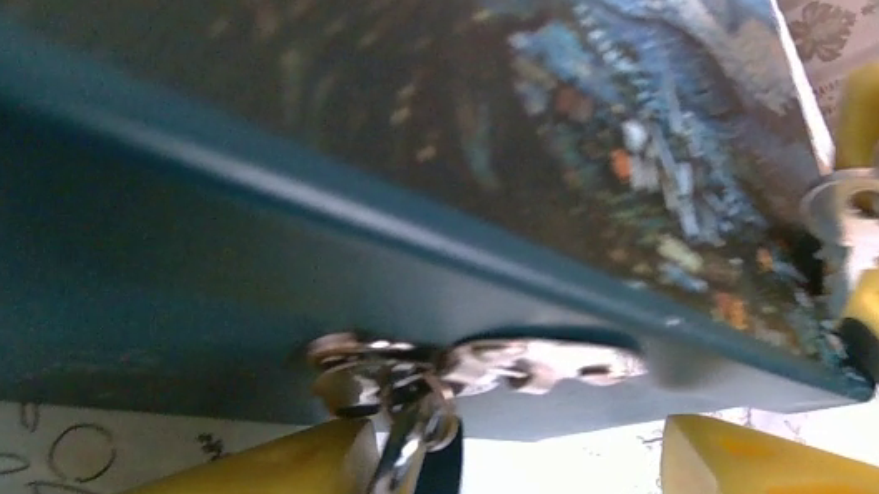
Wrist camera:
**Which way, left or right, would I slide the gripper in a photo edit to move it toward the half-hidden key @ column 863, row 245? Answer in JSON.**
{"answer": "right"}

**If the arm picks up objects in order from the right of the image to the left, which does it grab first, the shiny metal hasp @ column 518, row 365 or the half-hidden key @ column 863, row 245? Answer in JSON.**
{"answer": "the half-hidden key"}

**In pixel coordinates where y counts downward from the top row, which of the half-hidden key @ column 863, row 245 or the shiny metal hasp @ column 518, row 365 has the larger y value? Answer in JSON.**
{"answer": "the shiny metal hasp"}

